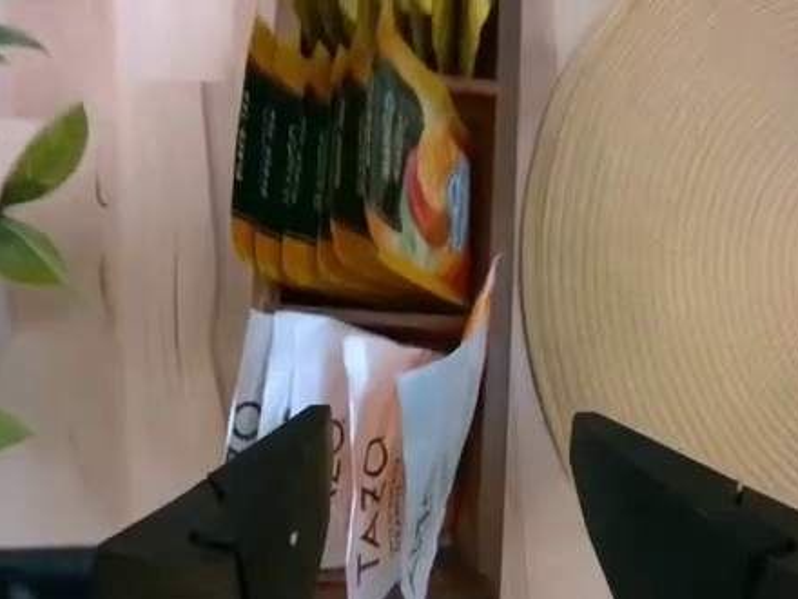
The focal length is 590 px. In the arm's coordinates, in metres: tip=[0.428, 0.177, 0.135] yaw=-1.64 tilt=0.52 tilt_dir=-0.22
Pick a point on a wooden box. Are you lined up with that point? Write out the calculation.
Wooden box: pixel (425, 325)
Spot straight below the gripper: (435, 434)
Offset right in the image: about 0.001 m
Offset up in the image: about 0.032 m
Image right, in the arm's axes = (cos(yaw), sin(yaw)) = (cos(-1.64), sin(-1.64)) = (-0.069, -0.998)
Image up, in the arm's axes = (-sin(yaw), cos(yaw)) = (0.998, -0.069)
Move = offset right * image right + offset up * image up = 0.001 * (-0.069, -0.998) + 0.032 * (0.998, -0.069) = (0.032, -0.003) m
New position = tip + move = (0.428, 0.177) + (0.032, -0.003) = (0.460, 0.174) m
Distance to move = sqrt(0.032^2 + (-0.003)^2) = 0.032 m
Lined up (within 0.02 m)? 0.032 >= 0.02, so no
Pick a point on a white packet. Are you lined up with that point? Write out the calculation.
White packet: pixel (376, 356)
Spot straight below the gripper: (435, 434)
Offset right in the image: about -0.014 m
Offset up in the image: about 0.020 m
Image right, in the arm's axes = (cos(yaw), sin(yaw)) = (cos(-1.64), sin(-1.64)) = (-0.069, -0.998)
Image up, in the arm's axes = (-sin(yaw), cos(yaw)) = (0.998, -0.069)
Move = offset right * image right + offset up * image up = -0.014 * (-0.069, -0.998) + 0.020 * (0.998, -0.069) = (0.021, 0.013) m
New position = tip + move = (0.428, 0.177) + (0.021, 0.013) = (0.449, 0.190) m
Distance to move = sqrt(0.021^2 + 0.013^2) = 0.025 m
Lined up (within 0.02 m)? 0.025 >= 0.02, so no
